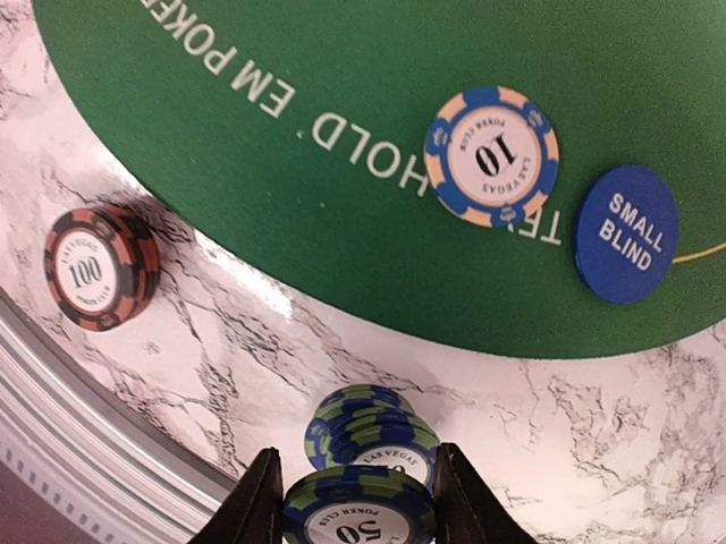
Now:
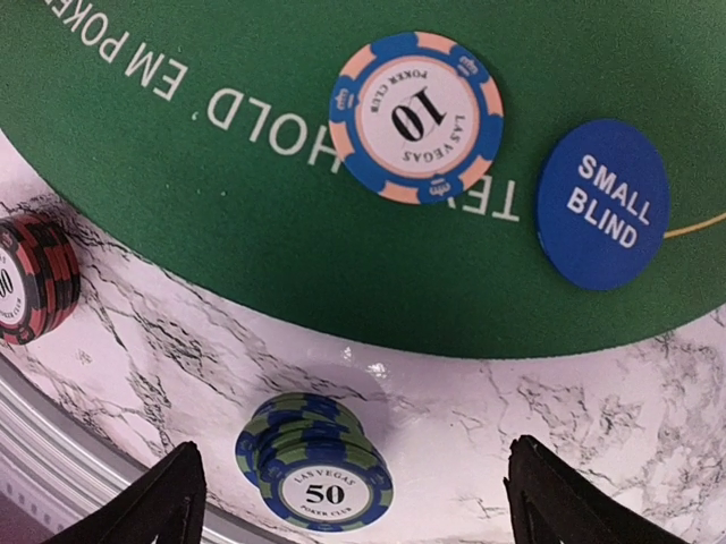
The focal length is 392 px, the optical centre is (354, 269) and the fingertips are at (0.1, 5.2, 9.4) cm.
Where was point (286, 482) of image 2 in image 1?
[355, 462]
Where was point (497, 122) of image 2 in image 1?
[554, 165]
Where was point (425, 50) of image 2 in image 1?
[505, 103]
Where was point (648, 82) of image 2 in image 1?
[667, 134]
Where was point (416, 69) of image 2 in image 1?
[497, 118]
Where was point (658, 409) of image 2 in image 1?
[661, 412]
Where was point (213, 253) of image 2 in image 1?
[307, 256]
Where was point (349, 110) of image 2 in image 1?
[443, 146]
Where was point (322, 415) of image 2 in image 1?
[390, 403]
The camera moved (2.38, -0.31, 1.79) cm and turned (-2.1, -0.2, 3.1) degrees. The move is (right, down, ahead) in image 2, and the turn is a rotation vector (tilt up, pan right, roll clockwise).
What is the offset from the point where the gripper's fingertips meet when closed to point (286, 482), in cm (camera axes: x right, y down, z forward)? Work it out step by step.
In image 1: (355, 462)
Lens distortion: too large to triangulate
Depth: about 9.9 cm
Right of the camera: about -1.9 cm
Down from the camera: about 6.1 cm
From the fingertips = (right, down, depth) - fingertips = (-1.9, 6.1, 9.9) - (0.1, 5.2, 9.4) = (-2.0, 0.9, 0.5) cm
Between the fingers? maybe
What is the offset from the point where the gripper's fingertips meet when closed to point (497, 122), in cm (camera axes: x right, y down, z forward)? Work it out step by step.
In image 1: (554, 165)
Lens distortion: too large to triangulate
Depth: about 8.1 cm
Right of the camera: about 3.3 cm
Down from the camera: about -3.3 cm
From the fingertips = (right, down, depth) - fingertips = (3.3, -3.3, 8.1) - (0.1, 5.2, 9.4) = (3.2, -8.5, -1.3) cm
Between the fingers? no
